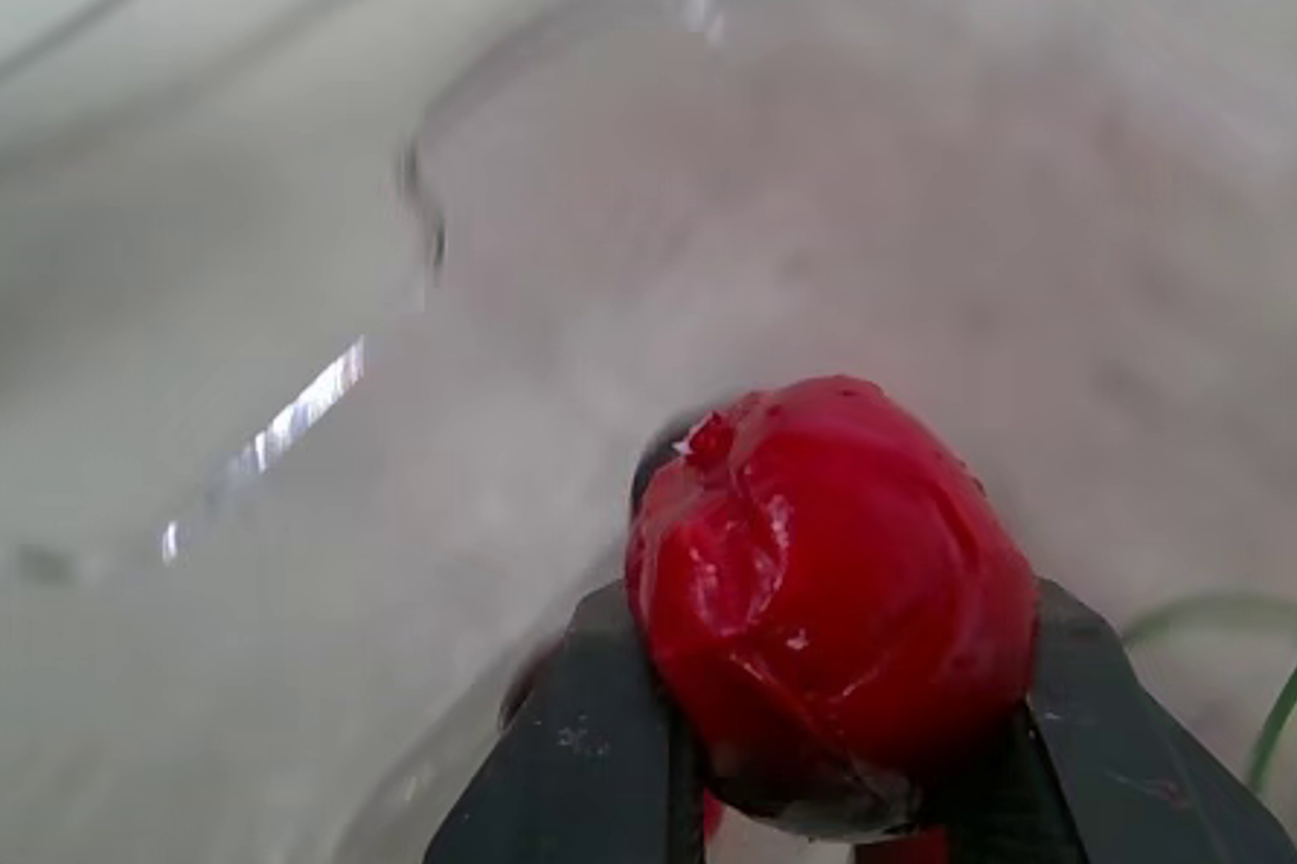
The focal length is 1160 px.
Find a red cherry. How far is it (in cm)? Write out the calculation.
Location: (830, 586)
Opposite edges: (667, 684), (1003, 530)
Size in pixels = √((1003 − 667)² + (684 − 530)²) = 370 px
Physical size ≈ 2.4 cm
Distance = focal length × physical size / size in pixels = 1160 × 2.4 / 370 = 7.5 cm
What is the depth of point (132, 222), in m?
0.219
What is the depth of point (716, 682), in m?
0.070
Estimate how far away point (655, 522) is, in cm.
8.0
